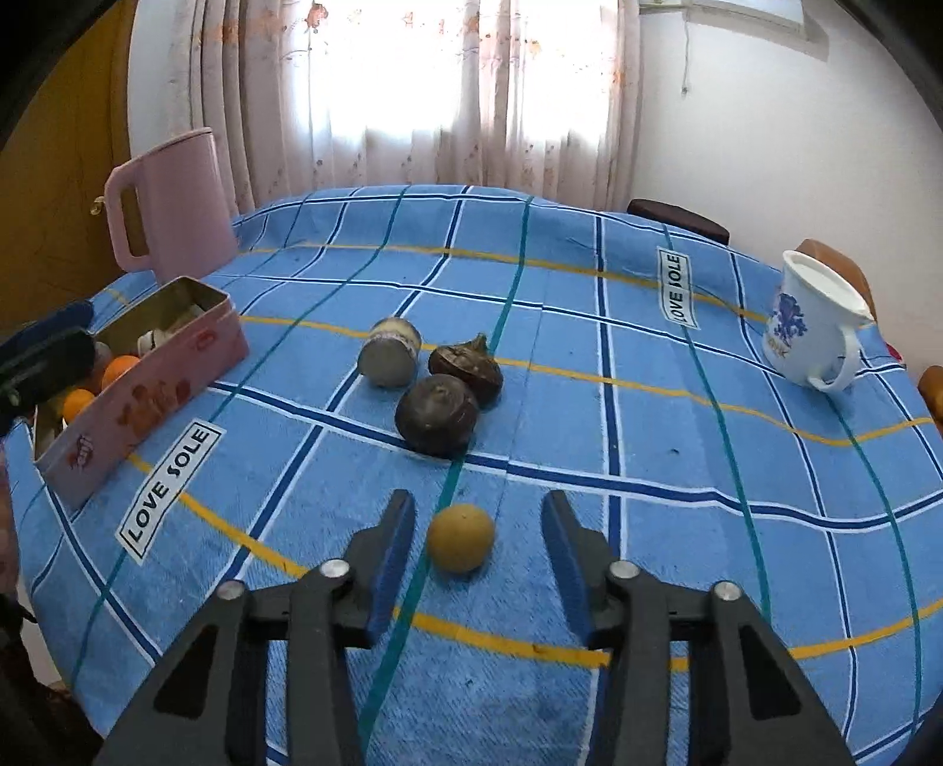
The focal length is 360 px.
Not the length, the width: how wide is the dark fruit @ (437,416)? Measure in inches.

1.5 in.

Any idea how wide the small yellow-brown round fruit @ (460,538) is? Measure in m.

0.024 m.

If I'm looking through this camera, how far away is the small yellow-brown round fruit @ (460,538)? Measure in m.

0.123 m.

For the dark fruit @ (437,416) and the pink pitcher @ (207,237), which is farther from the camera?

The pink pitcher.

